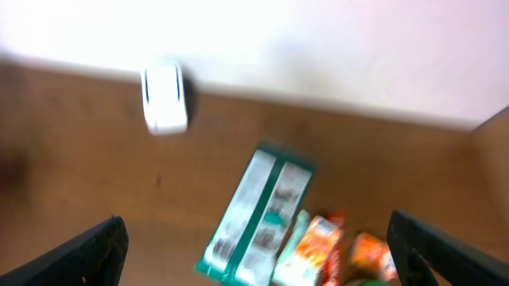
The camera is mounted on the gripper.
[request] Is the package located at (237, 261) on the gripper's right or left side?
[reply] Left, I think.
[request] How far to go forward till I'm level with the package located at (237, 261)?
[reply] It's 0.261 meters.
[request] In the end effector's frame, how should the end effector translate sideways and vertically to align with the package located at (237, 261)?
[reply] Go 0.029 meters left and 0.320 meters down.
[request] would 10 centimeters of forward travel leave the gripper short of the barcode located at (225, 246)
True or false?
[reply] True.
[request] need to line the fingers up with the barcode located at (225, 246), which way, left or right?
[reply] Left, that's it.
